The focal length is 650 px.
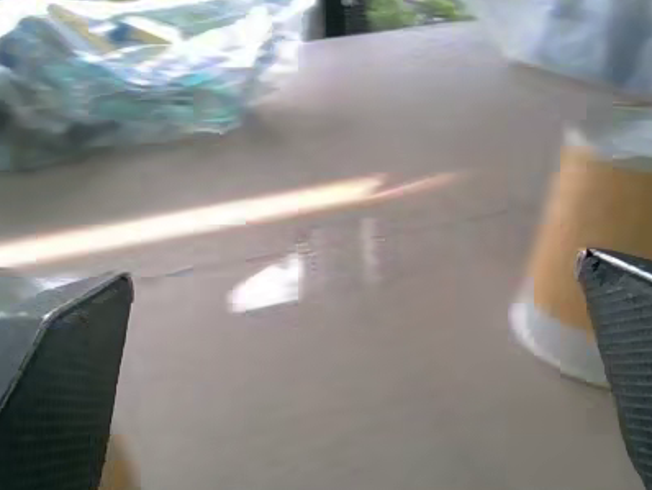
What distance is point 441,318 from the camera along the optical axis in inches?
10.23

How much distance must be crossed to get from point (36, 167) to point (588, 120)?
338 mm

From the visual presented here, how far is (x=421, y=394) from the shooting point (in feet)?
0.735

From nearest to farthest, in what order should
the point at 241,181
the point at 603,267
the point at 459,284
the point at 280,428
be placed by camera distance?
the point at 603,267 < the point at 280,428 < the point at 459,284 < the point at 241,181

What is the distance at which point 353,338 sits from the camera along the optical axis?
25.2cm

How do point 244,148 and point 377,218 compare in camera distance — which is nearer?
point 377,218

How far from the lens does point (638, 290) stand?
0.088 metres

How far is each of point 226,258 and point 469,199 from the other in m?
0.139

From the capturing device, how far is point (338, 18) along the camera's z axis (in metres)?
0.879

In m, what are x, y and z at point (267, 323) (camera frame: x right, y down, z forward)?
(-0.024, 0.032, 0.264)

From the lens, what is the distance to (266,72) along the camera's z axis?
1.596ft

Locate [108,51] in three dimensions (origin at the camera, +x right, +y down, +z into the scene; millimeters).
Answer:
(-153, -137, 451)

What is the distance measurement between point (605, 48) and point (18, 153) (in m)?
0.426

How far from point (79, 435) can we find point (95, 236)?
28.0cm

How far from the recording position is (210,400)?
0.225 m

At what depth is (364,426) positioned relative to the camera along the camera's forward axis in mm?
212

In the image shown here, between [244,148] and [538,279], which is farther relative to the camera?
[244,148]

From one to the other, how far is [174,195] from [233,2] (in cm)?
22.3

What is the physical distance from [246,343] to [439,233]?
0.402ft

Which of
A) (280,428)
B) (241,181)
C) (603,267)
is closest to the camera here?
(603,267)

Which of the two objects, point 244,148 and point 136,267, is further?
point 244,148

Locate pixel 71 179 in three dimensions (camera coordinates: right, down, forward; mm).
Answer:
(-160, -42, 400)

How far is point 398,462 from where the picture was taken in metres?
0.198
